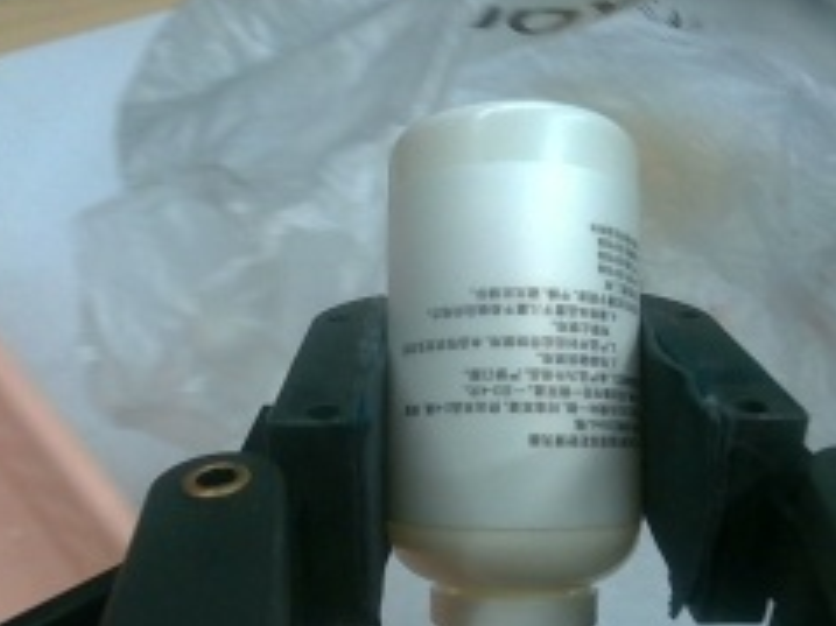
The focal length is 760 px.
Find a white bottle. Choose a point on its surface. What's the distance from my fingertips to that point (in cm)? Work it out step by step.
Where the fingertips would meet: pixel (499, 377), depth ≈ 10.8 cm
White bottle: pixel (512, 183), depth ≈ 9.3 cm
Forward = object depth − fingertip depth = 9.3 − 10.8 = -1.5 cm
Right of the fingertips ≈ 0.1 cm
Down from the fingertips ≈ -2.3 cm
Distance = √(forward² + right² + down²) = √((-1.5)² + 0.1² + (-2.3)²) = 2.7 cm
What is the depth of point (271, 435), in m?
0.08
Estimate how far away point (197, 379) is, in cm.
26.8
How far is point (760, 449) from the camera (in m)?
0.08
